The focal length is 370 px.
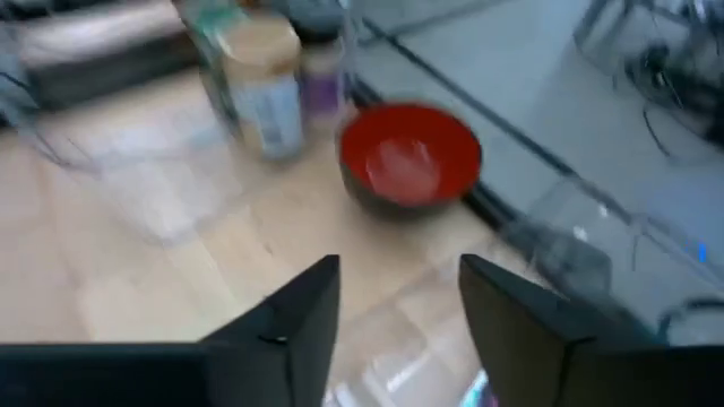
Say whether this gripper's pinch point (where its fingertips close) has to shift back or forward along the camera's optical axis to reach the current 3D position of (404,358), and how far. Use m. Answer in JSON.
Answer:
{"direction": "forward", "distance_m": 0.141}

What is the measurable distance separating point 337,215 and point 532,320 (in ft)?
0.831

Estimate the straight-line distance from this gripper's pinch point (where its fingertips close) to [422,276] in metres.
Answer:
0.185

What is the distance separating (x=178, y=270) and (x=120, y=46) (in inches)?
11.59

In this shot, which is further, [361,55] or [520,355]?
[361,55]

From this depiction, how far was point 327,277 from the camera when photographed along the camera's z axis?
0.087m

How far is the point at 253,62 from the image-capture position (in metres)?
0.269

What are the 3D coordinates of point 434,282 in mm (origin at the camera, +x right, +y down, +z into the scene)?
(56, 60, 285)

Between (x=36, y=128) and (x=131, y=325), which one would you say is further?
(x=36, y=128)

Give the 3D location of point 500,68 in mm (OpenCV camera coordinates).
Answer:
(733, -734, 1943)

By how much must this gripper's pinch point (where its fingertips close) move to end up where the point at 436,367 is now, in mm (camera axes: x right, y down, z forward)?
(39, 92, 138)

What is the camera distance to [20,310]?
25.2 cm

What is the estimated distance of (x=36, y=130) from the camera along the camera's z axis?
0.349m

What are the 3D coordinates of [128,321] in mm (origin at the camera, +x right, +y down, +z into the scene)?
(-164, 81, 252)

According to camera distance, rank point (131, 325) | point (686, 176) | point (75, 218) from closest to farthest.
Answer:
point (131, 325) < point (75, 218) < point (686, 176)

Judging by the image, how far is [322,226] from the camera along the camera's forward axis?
12.10 inches

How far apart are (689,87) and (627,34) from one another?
0.582 metres

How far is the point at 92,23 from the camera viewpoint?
1.465ft

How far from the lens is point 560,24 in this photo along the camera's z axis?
2.275 m

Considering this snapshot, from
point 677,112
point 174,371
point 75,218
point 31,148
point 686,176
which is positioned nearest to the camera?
point 174,371

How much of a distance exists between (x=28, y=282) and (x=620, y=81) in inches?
96.21

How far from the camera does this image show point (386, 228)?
1.018ft

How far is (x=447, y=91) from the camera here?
1791 millimetres

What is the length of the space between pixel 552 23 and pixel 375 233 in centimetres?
256.8

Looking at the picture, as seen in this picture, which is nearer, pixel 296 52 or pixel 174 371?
pixel 174 371

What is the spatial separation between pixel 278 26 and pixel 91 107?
241 mm

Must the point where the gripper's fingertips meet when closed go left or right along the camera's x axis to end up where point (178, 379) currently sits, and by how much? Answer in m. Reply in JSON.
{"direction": "left", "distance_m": 0.029}
